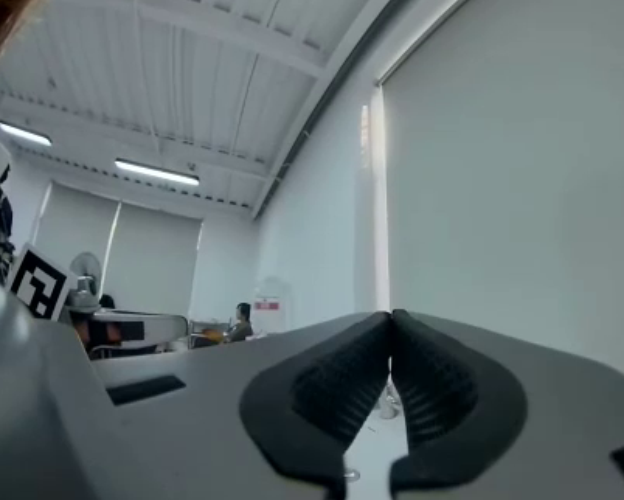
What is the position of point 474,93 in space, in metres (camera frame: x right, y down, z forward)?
(0.623, -0.616, 0.643)

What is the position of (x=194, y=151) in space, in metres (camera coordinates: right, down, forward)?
(-1.776, -1.325, 3.265)

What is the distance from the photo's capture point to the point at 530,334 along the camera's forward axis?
1.514 ft

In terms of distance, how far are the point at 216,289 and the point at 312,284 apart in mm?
4036

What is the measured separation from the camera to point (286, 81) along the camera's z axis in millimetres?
1945

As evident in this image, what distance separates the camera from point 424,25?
2.895 feet

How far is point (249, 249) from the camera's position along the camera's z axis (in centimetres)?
536.7

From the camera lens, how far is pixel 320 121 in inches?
81.35

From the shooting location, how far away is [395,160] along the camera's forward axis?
114.1 cm

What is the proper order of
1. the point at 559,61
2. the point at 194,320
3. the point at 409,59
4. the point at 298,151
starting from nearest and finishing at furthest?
the point at 559,61 < the point at 409,59 < the point at 298,151 < the point at 194,320

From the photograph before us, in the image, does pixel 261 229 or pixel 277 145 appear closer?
pixel 277 145

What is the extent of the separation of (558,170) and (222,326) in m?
5.471

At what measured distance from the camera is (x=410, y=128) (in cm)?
103.3

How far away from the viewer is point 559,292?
39.1 centimetres

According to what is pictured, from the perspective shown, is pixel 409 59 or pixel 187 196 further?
pixel 187 196

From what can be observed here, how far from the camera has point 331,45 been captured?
1488 millimetres

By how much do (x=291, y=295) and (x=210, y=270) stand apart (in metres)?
3.580

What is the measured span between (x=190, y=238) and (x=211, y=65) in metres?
3.977

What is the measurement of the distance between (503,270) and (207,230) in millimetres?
5500

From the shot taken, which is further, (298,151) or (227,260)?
(227,260)

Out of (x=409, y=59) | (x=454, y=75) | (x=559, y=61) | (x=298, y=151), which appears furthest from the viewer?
(x=298, y=151)

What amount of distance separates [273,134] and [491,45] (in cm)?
261.6

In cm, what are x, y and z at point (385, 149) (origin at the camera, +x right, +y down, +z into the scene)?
(41.3, -58.2, 123.7)
